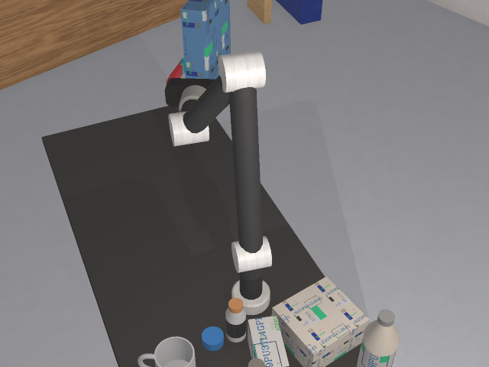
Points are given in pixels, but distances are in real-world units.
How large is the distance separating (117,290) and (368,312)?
1060 mm

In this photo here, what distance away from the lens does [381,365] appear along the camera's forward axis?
4.010 feet

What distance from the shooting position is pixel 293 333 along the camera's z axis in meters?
1.297

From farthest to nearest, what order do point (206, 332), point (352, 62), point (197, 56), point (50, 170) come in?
1. point (352, 62)
2. point (50, 170)
3. point (197, 56)
4. point (206, 332)

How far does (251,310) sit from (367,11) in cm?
285.4

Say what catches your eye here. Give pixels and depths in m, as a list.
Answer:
- box (320, 324): 1.304 m

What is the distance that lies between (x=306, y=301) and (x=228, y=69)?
20.95 inches

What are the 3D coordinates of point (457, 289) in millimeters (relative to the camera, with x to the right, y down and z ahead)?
(759, 377, 2292)

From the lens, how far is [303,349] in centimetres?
128.4

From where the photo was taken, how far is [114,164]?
179.3 cm

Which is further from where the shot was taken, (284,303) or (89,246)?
(89,246)

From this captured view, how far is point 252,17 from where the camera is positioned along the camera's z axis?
3.776 meters

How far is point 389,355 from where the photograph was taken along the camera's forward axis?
1204 millimetres

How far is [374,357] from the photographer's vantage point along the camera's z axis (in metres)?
1.210

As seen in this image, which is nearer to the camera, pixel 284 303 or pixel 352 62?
pixel 284 303

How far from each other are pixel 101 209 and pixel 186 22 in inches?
21.26

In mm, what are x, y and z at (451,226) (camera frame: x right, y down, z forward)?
(814, 169, 2521)

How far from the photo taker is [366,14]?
3.807m
